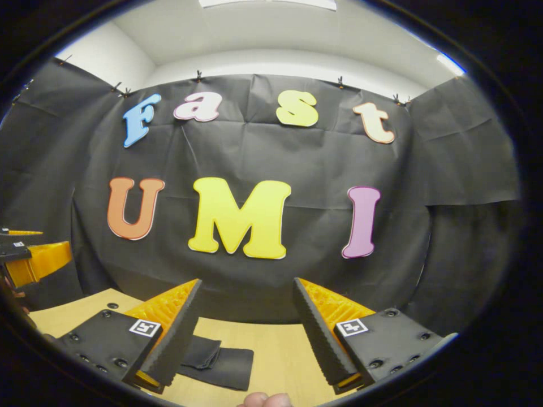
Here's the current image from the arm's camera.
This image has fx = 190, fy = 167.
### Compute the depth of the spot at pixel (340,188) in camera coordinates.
66.2 cm

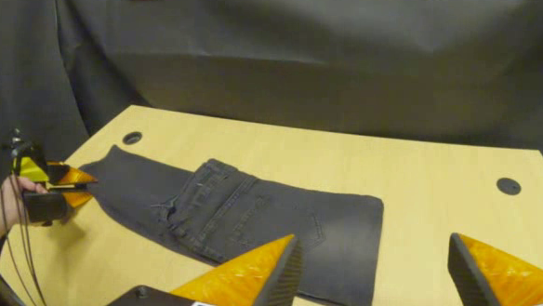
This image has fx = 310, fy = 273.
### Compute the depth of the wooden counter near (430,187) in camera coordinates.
48.7 cm

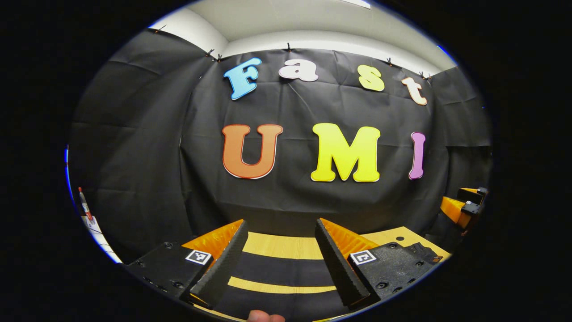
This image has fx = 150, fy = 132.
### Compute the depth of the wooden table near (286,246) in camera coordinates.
53.3 cm

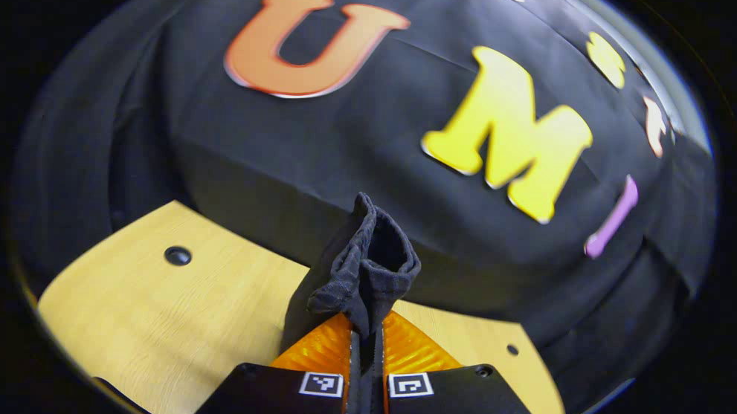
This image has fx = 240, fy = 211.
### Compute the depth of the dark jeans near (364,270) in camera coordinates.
10.1 cm

